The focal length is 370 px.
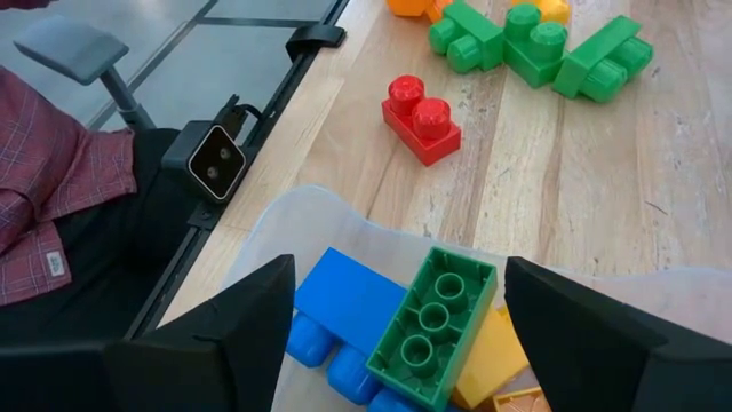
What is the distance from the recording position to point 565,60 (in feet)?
0.86

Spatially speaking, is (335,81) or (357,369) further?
(335,81)

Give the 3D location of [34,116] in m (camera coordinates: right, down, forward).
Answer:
(-0.475, -0.131, 0.521)

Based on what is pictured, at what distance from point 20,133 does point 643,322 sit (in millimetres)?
684

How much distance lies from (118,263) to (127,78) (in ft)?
5.98

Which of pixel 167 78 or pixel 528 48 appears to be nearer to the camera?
pixel 528 48

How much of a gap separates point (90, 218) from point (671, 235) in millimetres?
666

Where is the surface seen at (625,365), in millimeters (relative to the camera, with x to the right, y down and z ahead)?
(45, 27, 63)

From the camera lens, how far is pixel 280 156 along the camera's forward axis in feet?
1.00

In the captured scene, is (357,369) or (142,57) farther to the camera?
(142,57)

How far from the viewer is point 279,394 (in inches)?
8.05

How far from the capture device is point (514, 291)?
0.325 feet

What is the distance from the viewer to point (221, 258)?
0.857 ft

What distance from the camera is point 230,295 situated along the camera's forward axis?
0.255 ft

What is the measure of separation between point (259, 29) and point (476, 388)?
217.8 centimetres

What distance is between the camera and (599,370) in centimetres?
6.9

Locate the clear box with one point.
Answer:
(309,218)

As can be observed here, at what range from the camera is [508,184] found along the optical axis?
25.1 centimetres
